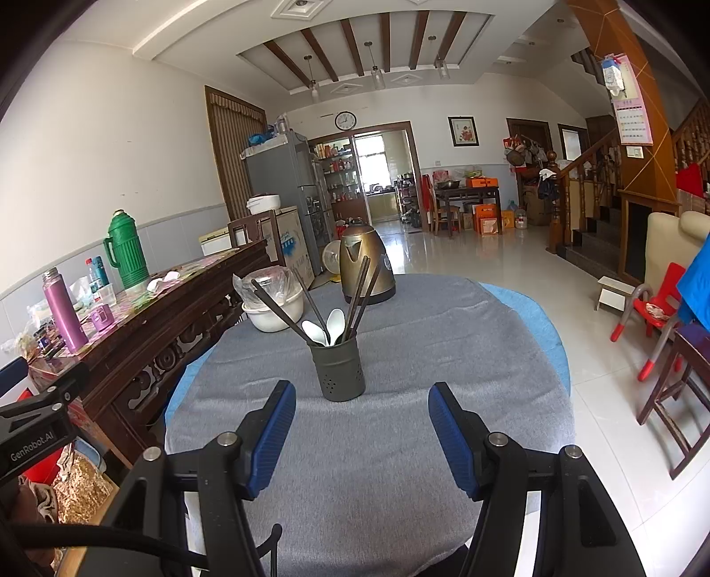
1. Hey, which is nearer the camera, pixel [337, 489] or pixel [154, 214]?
Pixel [337, 489] is nearer.
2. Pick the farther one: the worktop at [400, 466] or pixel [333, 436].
Pixel [333, 436].
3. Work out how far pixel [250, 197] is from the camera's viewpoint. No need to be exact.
Approximately 2755 mm.
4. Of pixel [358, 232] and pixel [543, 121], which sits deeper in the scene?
Pixel [543, 121] is deeper.
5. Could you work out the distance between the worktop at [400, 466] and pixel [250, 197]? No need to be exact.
Approximately 3159 mm.
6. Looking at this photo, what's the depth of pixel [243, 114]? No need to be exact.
That's 2529 mm.
